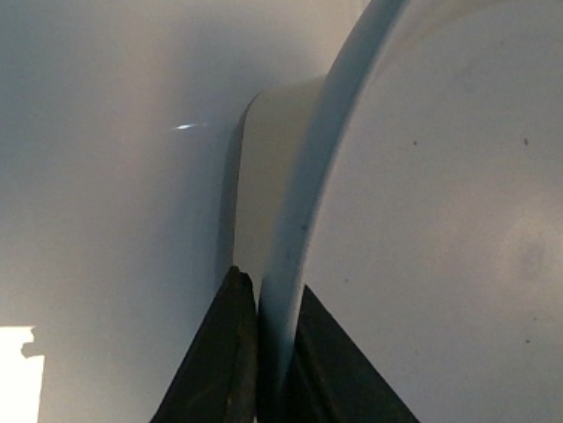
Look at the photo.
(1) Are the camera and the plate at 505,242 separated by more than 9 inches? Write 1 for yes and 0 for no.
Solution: 0
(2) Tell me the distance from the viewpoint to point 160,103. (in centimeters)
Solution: Roughly 42 centimeters.
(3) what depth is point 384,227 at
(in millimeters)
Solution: Somewhere near 126 millimeters.
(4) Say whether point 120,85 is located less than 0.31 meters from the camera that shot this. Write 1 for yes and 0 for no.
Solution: 0
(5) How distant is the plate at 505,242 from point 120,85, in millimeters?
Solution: 313 millimeters or so.
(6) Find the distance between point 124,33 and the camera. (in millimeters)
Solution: Estimated at 405 millimeters.
